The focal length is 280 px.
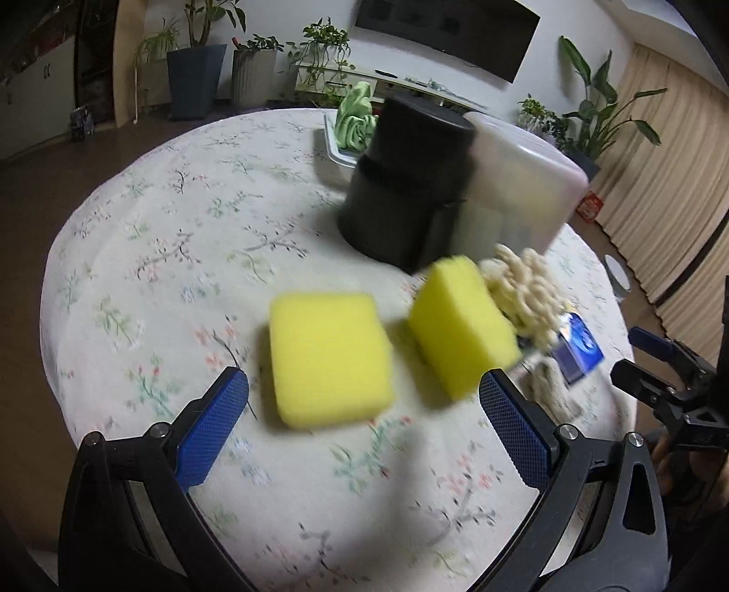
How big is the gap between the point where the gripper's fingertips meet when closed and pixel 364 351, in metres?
0.006

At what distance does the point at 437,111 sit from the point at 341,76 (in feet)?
5.598

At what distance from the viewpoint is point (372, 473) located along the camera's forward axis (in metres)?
0.117

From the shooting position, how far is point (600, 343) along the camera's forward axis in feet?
0.744

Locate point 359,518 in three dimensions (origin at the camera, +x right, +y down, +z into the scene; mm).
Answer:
(-1, 106, 100)

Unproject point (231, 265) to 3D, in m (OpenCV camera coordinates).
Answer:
(-0.088, -0.017, 0.175)

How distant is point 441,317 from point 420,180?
0.089 metres

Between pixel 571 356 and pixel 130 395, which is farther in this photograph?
pixel 571 356

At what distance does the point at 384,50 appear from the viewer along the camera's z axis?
1.471 metres

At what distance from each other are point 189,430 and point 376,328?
0.329 feet

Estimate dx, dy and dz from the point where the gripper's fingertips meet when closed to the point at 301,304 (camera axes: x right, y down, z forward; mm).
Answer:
(-30, -28, 7)

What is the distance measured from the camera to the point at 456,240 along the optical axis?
0.219 meters

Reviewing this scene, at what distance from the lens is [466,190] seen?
0.190m

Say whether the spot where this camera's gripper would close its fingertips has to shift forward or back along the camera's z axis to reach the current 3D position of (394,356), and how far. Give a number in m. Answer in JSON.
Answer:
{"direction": "forward", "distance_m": 0.033}

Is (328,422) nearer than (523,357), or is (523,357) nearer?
(328,422)

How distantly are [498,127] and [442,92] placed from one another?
1999 millimetres

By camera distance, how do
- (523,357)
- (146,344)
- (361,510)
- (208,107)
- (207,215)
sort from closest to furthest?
(361,510) → (146,344) → (523,357) → (207,215) → (208,107)

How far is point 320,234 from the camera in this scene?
21.7 centimetres

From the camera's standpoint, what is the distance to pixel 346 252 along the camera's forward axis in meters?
0.210

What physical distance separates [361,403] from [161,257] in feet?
0.546

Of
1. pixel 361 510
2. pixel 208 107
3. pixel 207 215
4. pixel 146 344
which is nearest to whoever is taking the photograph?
pixel 361 510

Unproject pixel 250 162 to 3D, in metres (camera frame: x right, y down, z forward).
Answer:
(-0.120, -0.139, 0.264)

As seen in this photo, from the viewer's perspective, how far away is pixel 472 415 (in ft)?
0.486

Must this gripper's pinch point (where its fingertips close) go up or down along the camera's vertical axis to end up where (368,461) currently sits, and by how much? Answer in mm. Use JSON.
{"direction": "down", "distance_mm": 49}

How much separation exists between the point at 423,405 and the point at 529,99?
2.575 meters

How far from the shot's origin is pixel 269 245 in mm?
195

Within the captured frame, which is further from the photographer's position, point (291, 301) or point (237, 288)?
point (237, 288)
